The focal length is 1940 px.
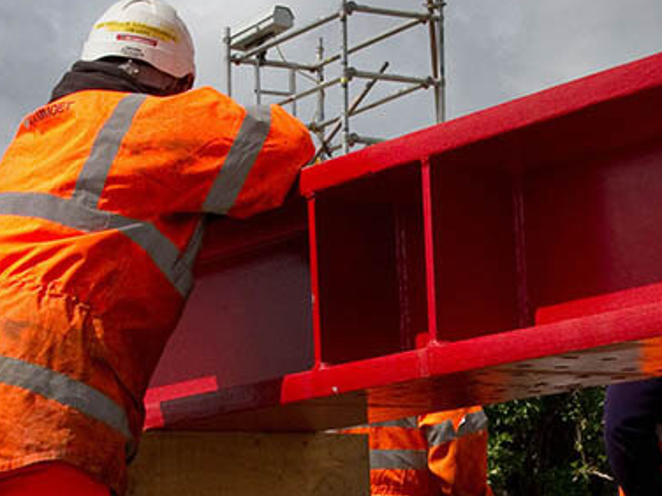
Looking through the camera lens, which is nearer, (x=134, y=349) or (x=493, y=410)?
(x=134, y=349)

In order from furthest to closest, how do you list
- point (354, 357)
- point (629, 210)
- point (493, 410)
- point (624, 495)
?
point (493, 410), point (624, 495), point (354, 357), point (629, 210)

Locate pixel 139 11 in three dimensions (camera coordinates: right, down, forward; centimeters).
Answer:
(-51, -64, 532)

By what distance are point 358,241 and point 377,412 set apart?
50cm

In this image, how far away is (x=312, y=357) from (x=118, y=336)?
507 mm

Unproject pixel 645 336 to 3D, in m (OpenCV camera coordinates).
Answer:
(0.61, 0.17, 3.78)

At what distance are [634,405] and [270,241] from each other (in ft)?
5.94

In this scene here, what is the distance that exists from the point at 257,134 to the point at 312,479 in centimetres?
127

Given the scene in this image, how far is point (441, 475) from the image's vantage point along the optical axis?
26.9 ft

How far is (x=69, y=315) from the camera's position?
4.71m

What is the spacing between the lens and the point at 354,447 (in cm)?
577

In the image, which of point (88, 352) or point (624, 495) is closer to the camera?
point (88, 352)

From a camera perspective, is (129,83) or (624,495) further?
(624,495)

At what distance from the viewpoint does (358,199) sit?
4.78 m

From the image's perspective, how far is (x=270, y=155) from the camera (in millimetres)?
4820

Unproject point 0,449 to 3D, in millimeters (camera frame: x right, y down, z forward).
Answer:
(-760, 467, 4592)

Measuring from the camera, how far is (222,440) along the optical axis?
18.2ft

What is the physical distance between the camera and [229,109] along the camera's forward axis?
4.78 m

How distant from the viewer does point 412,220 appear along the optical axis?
4.77 m

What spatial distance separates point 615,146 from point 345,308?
0.97m

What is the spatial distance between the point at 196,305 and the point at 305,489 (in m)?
0.65

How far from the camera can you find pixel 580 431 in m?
19.6

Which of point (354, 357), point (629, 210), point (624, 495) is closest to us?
point (629, 210)
